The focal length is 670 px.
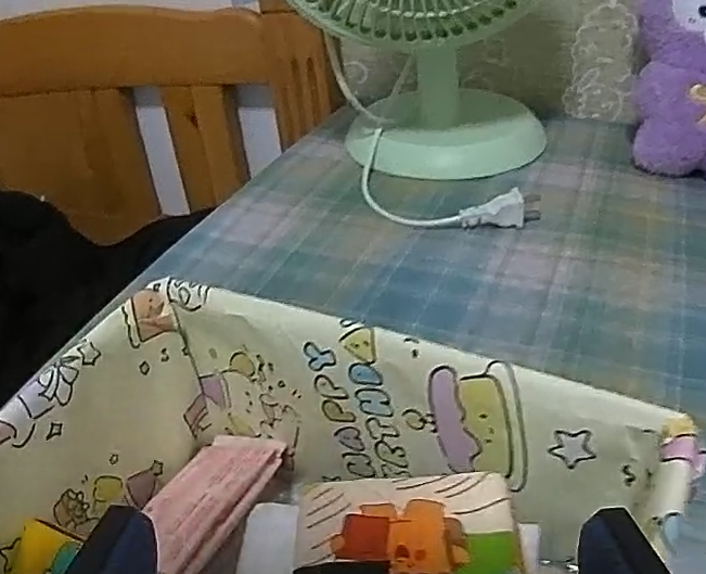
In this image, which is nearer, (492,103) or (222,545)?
(222,545)

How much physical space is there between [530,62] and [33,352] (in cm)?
63.4

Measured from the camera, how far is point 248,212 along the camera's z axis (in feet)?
1.622

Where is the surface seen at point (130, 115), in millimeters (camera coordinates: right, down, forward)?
(-288, -226, 817)

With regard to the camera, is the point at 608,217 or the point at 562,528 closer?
the point at 562,528

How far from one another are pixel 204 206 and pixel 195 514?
66.3 cm

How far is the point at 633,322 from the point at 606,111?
317 millimetres

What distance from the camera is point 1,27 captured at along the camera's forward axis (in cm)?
80.7

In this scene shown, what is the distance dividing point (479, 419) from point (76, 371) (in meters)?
0.134

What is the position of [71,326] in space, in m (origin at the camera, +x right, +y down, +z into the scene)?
(-0.345, 0.043, 0.767)

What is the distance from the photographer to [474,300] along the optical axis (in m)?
0.379

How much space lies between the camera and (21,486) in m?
0.192

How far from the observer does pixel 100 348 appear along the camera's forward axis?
0.221 meters

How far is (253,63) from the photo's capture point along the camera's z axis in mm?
686

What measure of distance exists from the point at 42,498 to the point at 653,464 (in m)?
0.193

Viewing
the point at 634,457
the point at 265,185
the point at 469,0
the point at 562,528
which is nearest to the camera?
the point at 634,457

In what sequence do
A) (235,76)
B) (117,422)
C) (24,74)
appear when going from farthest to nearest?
(24,74)
(235,76)
(117,422)

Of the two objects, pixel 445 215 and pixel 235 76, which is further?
pixel 235 76

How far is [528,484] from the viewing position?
7.77 inches

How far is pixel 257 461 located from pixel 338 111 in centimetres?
48.6

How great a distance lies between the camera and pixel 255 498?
0.231 meters

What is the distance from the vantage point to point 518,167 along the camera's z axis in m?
0.519

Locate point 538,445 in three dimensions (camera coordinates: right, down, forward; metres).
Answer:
(0.055, 0.046, 0.189)
